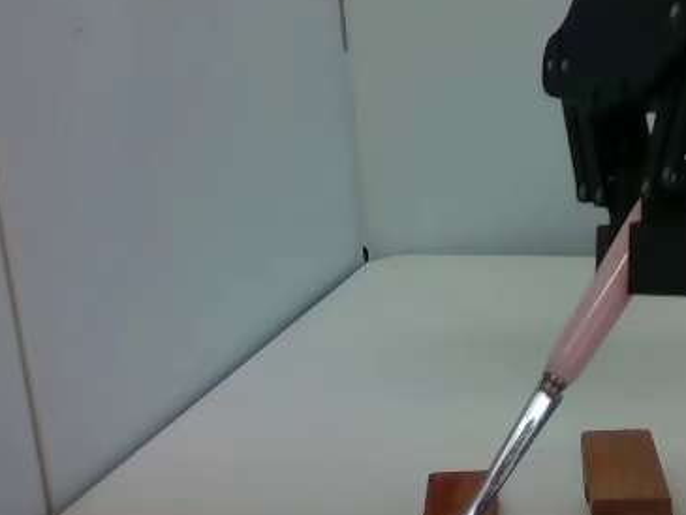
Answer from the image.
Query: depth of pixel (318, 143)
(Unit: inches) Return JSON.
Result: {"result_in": 31.5}
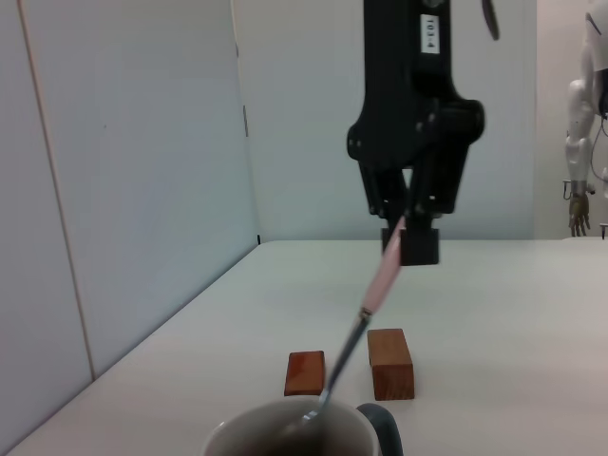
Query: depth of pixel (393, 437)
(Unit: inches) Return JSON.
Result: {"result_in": 11.6}
